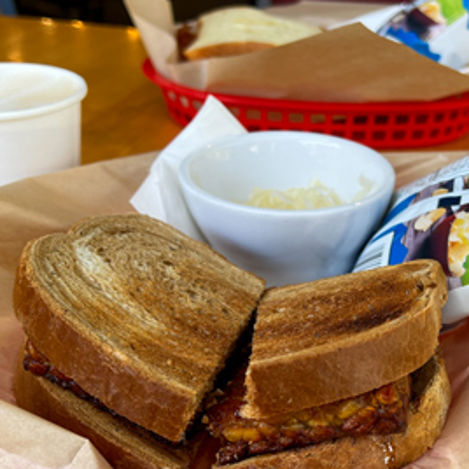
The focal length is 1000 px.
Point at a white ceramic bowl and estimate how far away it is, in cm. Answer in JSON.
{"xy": [286, 228], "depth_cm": 46.6}
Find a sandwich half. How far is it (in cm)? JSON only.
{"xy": [130, 338], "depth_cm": 39.4}
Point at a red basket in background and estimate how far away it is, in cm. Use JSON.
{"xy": [338, 116], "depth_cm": 62.0}
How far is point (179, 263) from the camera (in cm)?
44.3
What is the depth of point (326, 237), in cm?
47.6
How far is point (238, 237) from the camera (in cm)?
47.8
